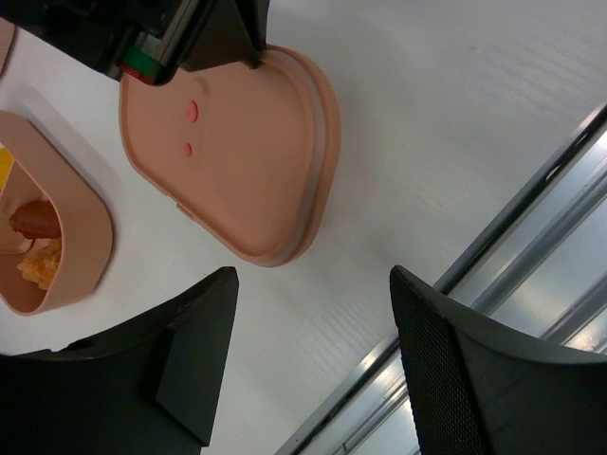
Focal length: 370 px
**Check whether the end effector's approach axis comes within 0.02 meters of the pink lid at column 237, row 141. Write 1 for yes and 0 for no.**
0

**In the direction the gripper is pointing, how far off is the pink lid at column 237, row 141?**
That'd be 0.065 meters.

